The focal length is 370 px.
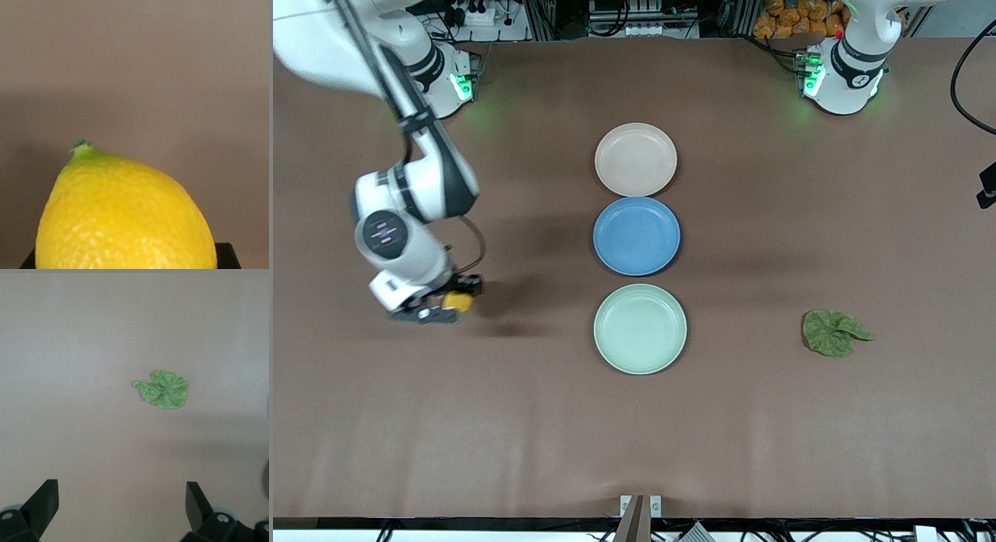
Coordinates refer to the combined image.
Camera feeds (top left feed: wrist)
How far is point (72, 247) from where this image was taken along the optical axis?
120 millimetres

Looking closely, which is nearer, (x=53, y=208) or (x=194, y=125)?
(x=53, y=208)

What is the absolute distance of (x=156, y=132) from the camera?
0.816 feet

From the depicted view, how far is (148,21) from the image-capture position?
0.235 metres

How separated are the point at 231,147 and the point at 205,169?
2.3 cm

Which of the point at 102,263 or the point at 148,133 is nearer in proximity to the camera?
the point at 102,263

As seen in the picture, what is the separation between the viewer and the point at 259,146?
0.252m

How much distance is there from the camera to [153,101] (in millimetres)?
245

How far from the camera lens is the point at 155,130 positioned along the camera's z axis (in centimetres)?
24.9

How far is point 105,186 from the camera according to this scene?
0.127 metres

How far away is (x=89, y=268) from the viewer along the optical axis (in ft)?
0.383

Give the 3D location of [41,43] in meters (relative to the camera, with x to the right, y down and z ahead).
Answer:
(-0.058, -0.057, 0.236)

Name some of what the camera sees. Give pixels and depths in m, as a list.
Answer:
- yellow lemon [126,249]: 0.117 m

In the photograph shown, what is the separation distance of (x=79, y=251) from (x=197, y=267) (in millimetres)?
38

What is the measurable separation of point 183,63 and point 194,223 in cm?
13.5

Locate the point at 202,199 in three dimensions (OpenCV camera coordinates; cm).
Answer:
(4.7, 4.5, 25.9)

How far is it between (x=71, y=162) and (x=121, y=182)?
0.029 meters

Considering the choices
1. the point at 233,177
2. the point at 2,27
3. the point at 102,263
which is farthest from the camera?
the point at 233,177
